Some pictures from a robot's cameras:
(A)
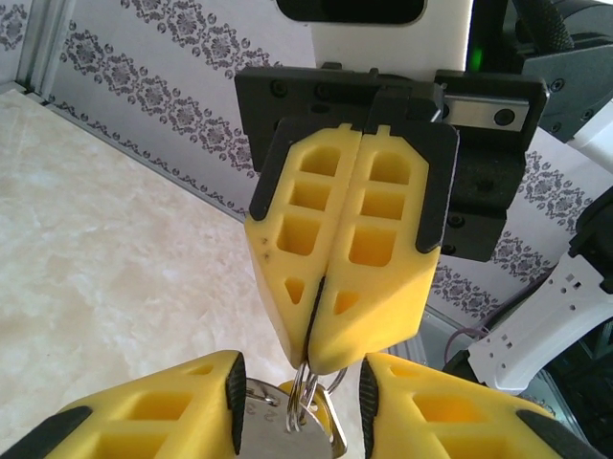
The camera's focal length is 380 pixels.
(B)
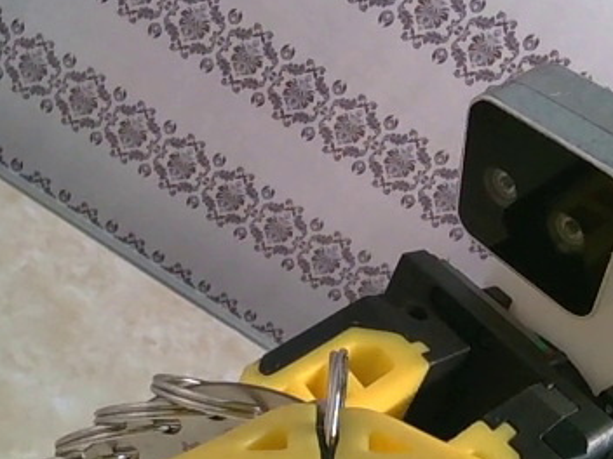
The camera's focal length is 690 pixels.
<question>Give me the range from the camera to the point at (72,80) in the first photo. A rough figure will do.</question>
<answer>Approximately 0.63 metres.</answer>
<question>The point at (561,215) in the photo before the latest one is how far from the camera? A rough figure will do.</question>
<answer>It's about 0.71 metres away.</answer>
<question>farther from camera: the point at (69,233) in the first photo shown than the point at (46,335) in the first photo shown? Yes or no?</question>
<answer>Yes.</answer>
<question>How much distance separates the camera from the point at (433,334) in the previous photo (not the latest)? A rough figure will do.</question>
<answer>0.78 metres or so.</answer>
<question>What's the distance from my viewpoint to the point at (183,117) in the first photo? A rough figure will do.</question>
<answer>Close to 0.65 metres.</answer>
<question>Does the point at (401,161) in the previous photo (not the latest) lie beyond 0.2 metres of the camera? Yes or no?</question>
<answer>No.</answer>
